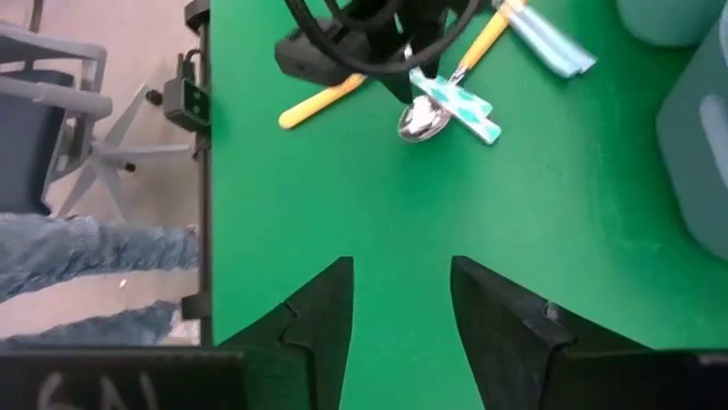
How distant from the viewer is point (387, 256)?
0.343 m

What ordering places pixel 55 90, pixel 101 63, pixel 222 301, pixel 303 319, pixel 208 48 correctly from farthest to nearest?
pixel 101 63 → pixel 55 90 → pixel 208 48 → pixel 222 301 → pixel 303 319

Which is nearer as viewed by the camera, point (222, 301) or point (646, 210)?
point (646, 210)

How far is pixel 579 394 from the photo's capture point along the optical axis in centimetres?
5.2

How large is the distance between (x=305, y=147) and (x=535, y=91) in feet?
0.759

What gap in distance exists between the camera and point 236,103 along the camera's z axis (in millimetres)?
425

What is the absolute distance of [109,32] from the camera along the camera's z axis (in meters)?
1.786

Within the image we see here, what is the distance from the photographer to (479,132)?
336mm

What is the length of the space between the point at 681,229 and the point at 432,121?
21.9 centimetres

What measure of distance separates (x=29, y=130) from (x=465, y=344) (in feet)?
4.215

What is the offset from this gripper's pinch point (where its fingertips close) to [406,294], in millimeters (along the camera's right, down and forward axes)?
(25, 58, 223)

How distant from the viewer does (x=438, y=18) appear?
265 mm

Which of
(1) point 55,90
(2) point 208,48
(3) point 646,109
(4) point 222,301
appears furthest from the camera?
(1) point 55,90

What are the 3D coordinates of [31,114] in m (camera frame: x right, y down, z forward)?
(-0.886, -0.250, 0.962)

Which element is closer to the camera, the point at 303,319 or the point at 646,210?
the point at 303,319

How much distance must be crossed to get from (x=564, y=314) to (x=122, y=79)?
82.23 inches

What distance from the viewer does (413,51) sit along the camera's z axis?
0.291 metres

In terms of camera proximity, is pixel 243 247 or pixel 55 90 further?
pixel 55 90

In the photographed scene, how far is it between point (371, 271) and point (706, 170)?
25.8 centimetres

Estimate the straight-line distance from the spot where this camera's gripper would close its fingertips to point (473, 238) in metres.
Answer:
0.234

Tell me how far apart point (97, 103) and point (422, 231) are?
1167 millimetres

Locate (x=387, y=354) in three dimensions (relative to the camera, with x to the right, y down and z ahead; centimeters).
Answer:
(1.8, 12.9, 32.5)

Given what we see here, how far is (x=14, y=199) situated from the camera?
3.103 ft

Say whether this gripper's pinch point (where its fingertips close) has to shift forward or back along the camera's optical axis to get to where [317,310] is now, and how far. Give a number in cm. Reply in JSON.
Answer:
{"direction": "back", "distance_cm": 3.9}

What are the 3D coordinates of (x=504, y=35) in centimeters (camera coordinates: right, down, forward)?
(13.6, -17.1, 36.2)

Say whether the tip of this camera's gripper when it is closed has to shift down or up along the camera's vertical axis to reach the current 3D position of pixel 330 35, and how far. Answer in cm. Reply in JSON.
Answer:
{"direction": "up", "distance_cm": 11.6}

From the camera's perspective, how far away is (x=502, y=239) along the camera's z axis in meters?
0.321
